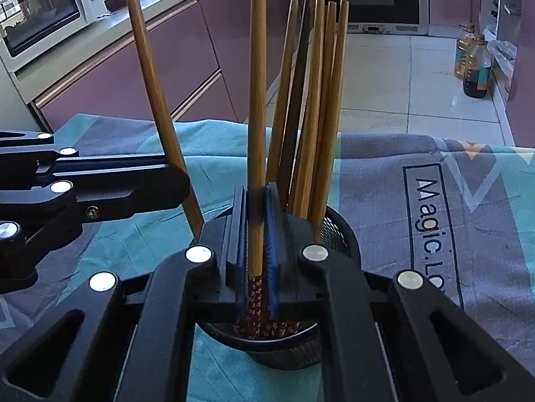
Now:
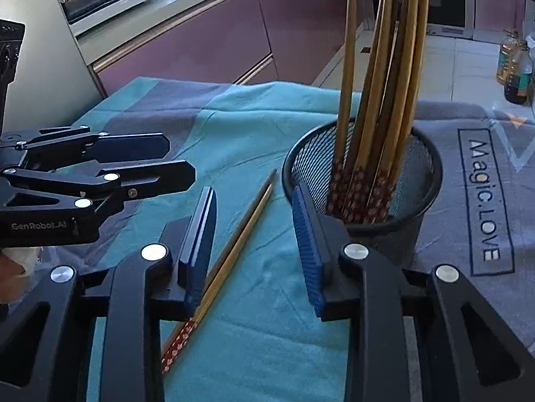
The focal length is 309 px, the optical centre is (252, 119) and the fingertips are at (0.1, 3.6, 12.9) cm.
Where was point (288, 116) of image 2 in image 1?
[218, 161]
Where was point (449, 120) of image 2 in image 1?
[393, 156]
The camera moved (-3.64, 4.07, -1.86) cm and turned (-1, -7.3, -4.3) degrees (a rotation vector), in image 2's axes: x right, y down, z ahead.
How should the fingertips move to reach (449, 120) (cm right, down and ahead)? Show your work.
Same point in image 1: (393, 156)
Lens distortion: too large to triangulate
Estimated depth ≈ 26.4 cm
Right of the camera ≈ 19.8 cm
Down from the camera ≈ 0.1 cm
Offset = (right, down, depth) - fingertips = (19.8, 0.1, 26.4) - (0.1, 3.6, 12.9) = (19.7, -3.5, 13.5) cm
If I closed now, would that point be between the fingertips? no
